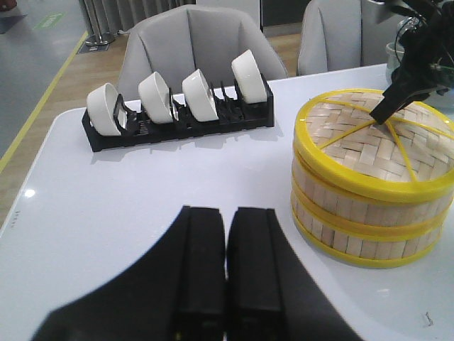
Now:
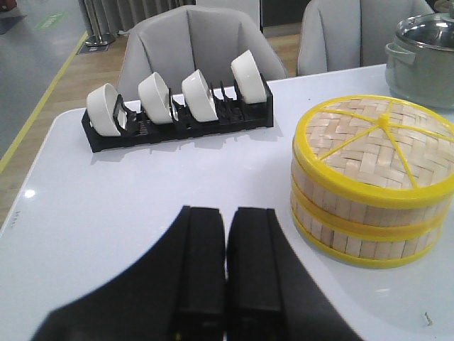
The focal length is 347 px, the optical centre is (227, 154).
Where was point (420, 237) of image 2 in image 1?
[421, 237]
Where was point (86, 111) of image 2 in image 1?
[87, 110]
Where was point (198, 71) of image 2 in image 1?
[198, 70]
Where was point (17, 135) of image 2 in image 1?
[17, 134]
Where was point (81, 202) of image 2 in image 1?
[82, 202]
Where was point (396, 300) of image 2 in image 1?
[396, 300]
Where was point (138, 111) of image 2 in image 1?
[138, 110]
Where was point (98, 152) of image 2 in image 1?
[98, 151]
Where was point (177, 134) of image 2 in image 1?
[178, 134]
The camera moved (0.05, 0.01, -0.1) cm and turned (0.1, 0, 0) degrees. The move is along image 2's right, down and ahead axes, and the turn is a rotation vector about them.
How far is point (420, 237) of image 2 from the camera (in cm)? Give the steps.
Same point in image 1: (421, 237)
Lens distortion: small
Without the rotation = (421, 237) rotated by (-0.1, 0, 0) degrees = (421, 238)
Parallax in x = 421 - 420 = 1 px, too small to triangulate
Depth by eye: about 44.9 cm
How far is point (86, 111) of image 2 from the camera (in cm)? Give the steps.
Same point in image 1: (87, 110)
Lens distortion: small
Without the rotation = (87, 110) rotated by (-0.1, 0, 0) degrees = (87, 111)
Parallax in x = 87 - 86 = 1 px, too small to triangulate
Depth by eye: about 73.1 cm
